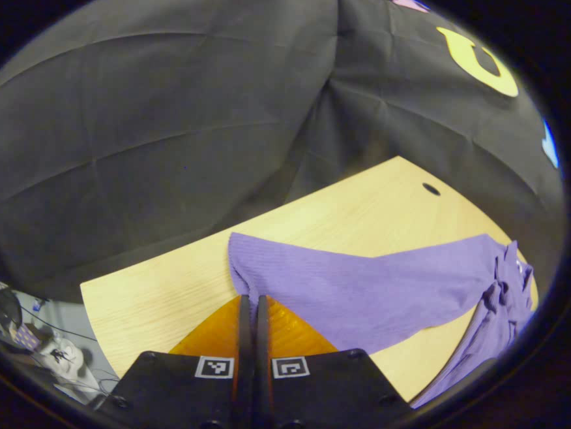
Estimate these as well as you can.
1. What is the distance between the camera and pixel x=185, y=224? Measure in mm.
764
2. Check whether pixel x=249, y=150 lies at a greater depth than pixel x=324, y=235.
yep
3. What's the z-distance of pixel x=352, y=252 from the camera? Measure in mm.
233
4. how far is pixel x=185, y=224 from pixel x=249, y=150 in real life
Measure in mm.
426
5. Which of pixel x=127, y=275 and pixel x=359, y=246 is at the greater distance from the camera?
pixel x=359, y=246
6. What's the z-distance of pixel x=339, y=189 from the camera? Measure in mm.
344
